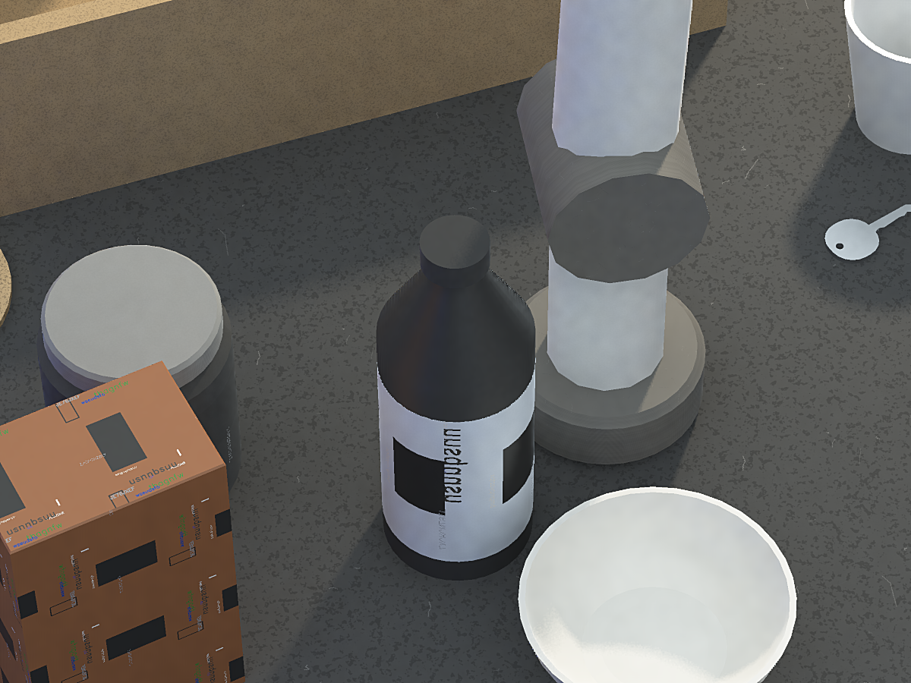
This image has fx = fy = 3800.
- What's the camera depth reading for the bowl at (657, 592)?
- About 173cm
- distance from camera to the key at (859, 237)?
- About 187cm
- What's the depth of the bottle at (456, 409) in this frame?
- About 164cm
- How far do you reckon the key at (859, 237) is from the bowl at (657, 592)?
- About 24cm
